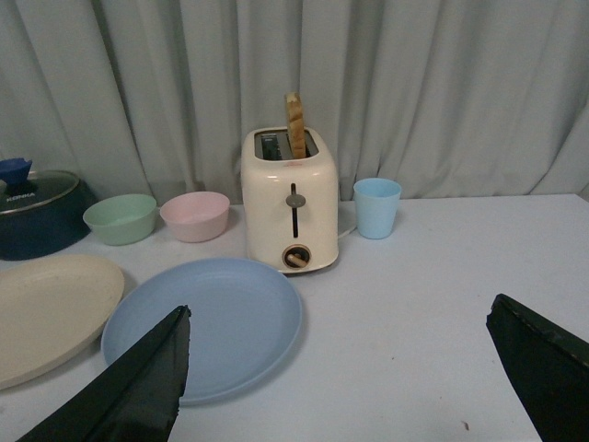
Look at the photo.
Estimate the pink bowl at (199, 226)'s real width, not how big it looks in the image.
114 mm
